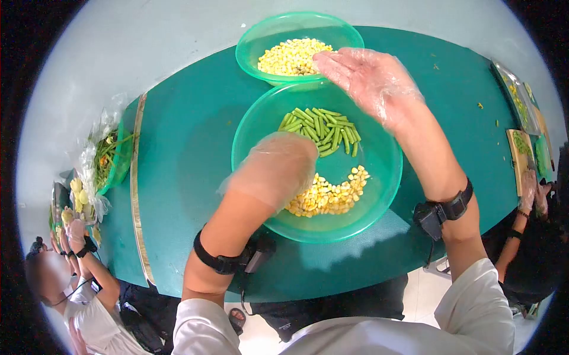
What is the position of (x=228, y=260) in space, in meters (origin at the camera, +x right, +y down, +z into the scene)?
(-0.084, 0.092, 0.206)

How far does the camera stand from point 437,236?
0.215 m

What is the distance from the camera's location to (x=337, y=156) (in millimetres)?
301

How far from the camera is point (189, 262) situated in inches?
8.39

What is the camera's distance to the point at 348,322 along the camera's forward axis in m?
0.329

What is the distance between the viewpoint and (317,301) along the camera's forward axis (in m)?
0.368

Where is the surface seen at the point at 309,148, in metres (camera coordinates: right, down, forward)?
(0.018, -0.048, 0.218)

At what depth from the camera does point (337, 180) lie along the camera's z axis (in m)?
0.298

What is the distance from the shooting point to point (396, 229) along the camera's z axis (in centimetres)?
28.3

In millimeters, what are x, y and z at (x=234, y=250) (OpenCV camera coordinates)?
(-71, 75, 199)

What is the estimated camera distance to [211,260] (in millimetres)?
201

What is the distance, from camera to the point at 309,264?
0.929 ft
